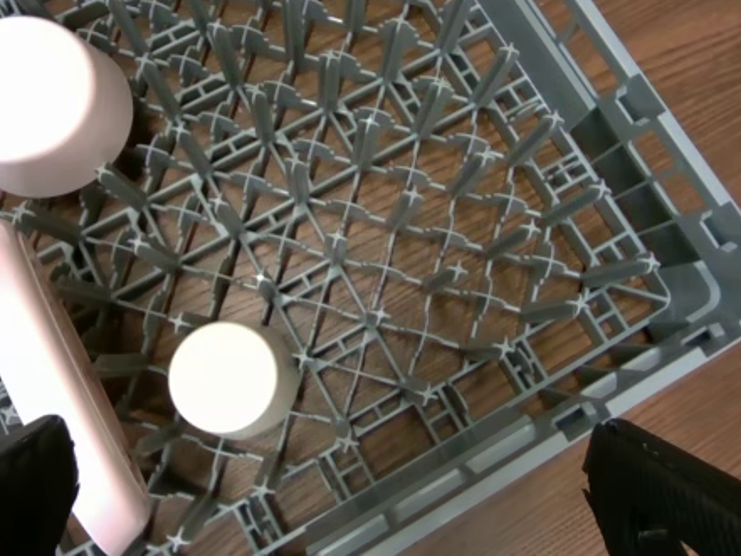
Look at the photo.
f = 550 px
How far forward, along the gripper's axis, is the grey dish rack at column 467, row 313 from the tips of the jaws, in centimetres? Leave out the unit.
27.4
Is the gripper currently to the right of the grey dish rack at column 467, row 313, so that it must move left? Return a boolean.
False
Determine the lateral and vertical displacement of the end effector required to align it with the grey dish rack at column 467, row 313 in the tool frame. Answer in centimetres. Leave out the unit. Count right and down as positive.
[9.8, 13.6]
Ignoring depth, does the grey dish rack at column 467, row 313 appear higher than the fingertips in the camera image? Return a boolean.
True
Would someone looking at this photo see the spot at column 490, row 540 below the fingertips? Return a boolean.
True
